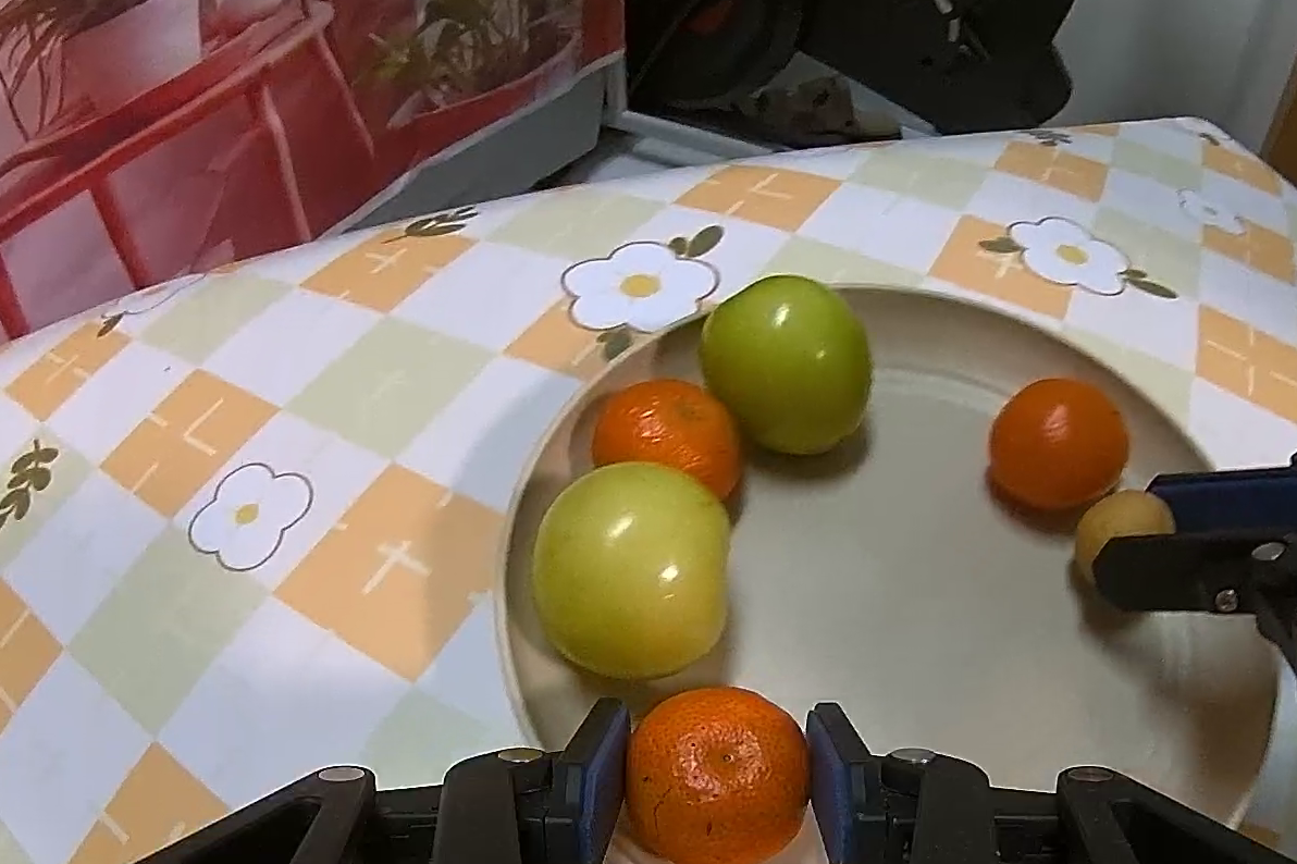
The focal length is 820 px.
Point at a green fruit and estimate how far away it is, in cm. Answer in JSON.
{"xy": [780, 349], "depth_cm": 20.8}
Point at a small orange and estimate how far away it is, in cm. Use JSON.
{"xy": [714, 762], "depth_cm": 13.6}
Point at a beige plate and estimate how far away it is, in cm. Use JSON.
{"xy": [882, 590], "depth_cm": 20.9}
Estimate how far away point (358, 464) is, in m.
0.236
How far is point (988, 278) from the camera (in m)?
0.296
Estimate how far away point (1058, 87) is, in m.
0.949
